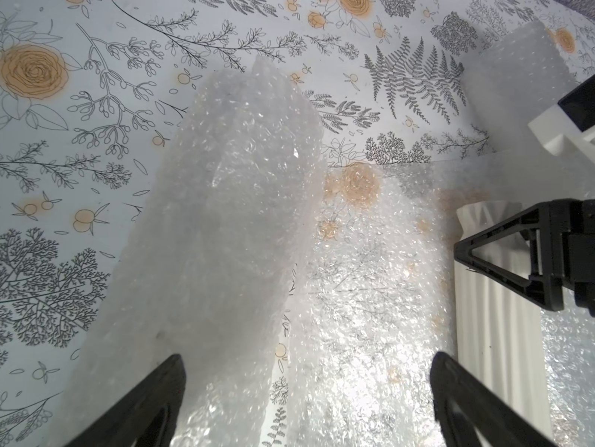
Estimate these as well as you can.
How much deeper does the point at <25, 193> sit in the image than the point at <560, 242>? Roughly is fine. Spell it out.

twenty-three millimetres

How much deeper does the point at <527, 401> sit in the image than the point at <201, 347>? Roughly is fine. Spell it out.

sixty-two millimetres

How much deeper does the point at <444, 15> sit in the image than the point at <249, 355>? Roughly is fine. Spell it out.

one hundred eighty-one millimetres

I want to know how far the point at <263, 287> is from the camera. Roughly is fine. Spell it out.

one hundred thirty-three millimetres

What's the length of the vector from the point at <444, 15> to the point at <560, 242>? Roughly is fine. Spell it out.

three hundred one millimetres

